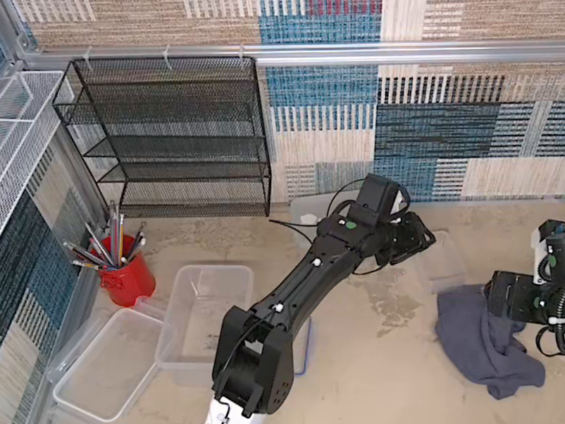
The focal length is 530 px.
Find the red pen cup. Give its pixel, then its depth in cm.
(127, 281), 100.5 cm
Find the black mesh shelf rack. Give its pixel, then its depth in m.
(170, 144), 1.137 m
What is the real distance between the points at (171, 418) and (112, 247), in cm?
34.8
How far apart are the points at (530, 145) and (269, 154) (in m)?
0.561
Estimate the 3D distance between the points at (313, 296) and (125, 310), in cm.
50.8
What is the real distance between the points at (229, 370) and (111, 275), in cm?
41.1
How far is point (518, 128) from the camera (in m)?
1.124
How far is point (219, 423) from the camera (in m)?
0.677
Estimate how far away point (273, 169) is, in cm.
117.4
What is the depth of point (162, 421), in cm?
92.8
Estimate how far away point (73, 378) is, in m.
0.967
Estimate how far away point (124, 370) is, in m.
0.973
